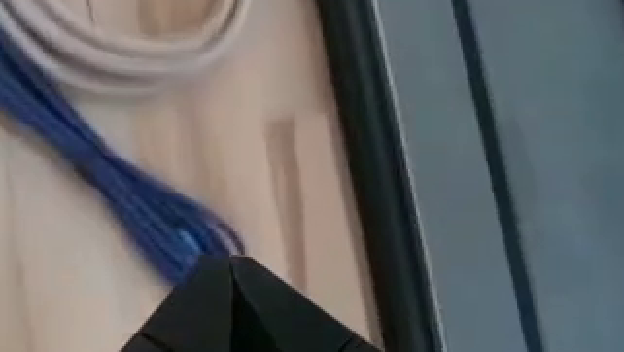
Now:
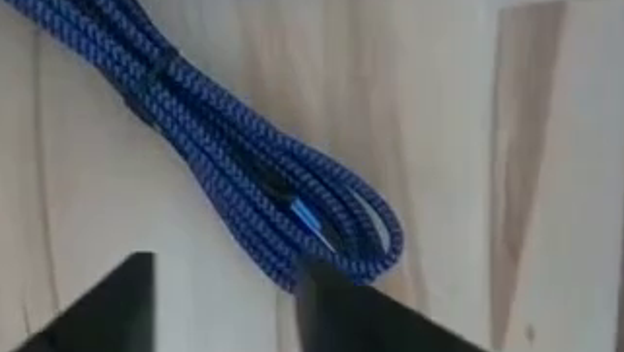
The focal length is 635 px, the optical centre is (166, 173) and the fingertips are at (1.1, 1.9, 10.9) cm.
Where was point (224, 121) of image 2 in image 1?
[138, 182]
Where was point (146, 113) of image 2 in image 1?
[93, 178]
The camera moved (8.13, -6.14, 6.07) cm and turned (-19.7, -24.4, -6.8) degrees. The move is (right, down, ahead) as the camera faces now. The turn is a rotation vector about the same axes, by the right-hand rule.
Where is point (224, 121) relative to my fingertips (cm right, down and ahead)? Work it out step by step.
In image 1: (138, 182)
Lens distortion: small
Without the rotation = (138, 182) rotated by (19.7, 24.4, 6.8) degrees = (444, -42)
Shift in x = 444 - 224 = 220 px
Pixels from centre = 444 - 166 = 278 px
Depth = (focal length * move right - pixels from centre * move ahead) / shift = (635 * 8.13 - 278 * 6.07) / 220 = (5162.55 - 1687.46) / 220 = 3475.09 / 220 = 15.8 cm
Right of the camera = (x - centre x) * depth / focal length = (224 - 166) * 15.8 / 635 = 1.4 cm
Down from the camera = (y - centre y) * depth / focal length = (121 - 173) * 15.8 / 635 = -1.3 cm
From the fingertips = (right, down, depth) - fingertips = (1.4, -1.3, 15.8) - (1.1, 1.9, 10.9) = (0.3, -3.2, 4.9) cm
Between the fingers? no
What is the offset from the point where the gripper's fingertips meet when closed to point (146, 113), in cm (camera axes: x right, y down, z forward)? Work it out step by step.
In image 1: (93, 178)
Lens distortion: small
Without the rotation = (93, 178) rotated by (19.7, 24.4, 6.8) degrees = (391, -49)
Shift in x = 391 - 146 = 245 px
Pixels from centre = 391 - 166 = 225 px
Depth = (focal length * move right - pixels from centre * move ahead) / shift = (635 * 8.13 - 225 * 6.07) / 245 = (5162.55 - 1365.75) / 245 = 3796.8 / 245 = 15.5 cm
Right of the camera = (x - centre x) * depth / focal length = (146 - 166) * 15.5 / 635 = -0.5 cm
Down from the camera = (y - centre y) * depth / focal length = (113 - 173) * 15.5 / 635 = -1.5 cm
From the fingertips = (right, down, depth) - fingertips = (-0.5, -1.5, 15.5) - (1.1, 1.9, 10.9) = (-1.6, -3.4, 4.6) cm
Between the fingers? no
